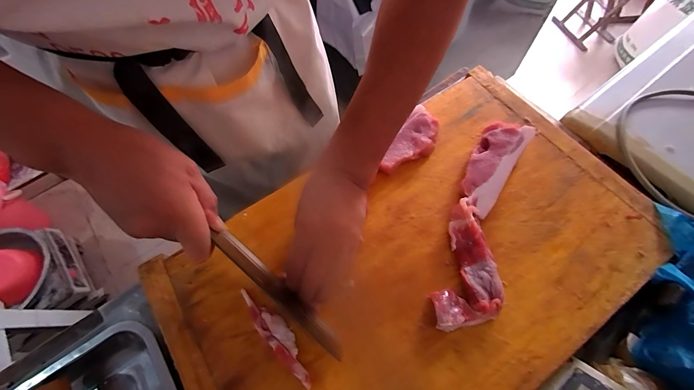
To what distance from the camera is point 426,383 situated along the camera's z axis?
0.309 meters

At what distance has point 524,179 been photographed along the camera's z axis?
409 millimetres

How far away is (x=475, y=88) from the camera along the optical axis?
481 millimetres

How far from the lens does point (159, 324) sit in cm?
34.1

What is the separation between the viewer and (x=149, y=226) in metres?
0.249

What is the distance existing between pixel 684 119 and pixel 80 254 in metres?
1.973

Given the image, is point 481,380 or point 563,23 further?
point 563,23

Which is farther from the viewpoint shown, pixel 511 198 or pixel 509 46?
pixel 509 46

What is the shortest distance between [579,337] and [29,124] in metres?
0.541

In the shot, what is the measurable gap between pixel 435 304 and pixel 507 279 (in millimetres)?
96

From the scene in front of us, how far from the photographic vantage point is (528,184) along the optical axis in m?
0.405

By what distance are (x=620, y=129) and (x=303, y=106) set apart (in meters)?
0.482

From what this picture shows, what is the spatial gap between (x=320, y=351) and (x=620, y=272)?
1.180 feet

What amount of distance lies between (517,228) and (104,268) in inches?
66.24

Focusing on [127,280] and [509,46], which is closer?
[127,280]

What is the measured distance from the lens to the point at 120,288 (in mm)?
1331

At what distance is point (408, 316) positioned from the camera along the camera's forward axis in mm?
340

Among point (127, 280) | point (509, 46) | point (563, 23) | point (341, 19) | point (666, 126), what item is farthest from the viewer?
point (563, 23)

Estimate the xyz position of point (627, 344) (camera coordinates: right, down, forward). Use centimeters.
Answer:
(30.1, 16.0, 32.1)

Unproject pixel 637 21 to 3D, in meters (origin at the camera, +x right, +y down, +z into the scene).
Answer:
(1.522, -0.907, 1.567)

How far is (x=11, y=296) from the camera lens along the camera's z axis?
1022 millimetres

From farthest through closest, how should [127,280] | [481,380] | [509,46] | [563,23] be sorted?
[563,23]
[509,46]
[127,280]
[481,380]

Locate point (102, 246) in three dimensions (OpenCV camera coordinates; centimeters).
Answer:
(-118.3, 24.7, 144.8)
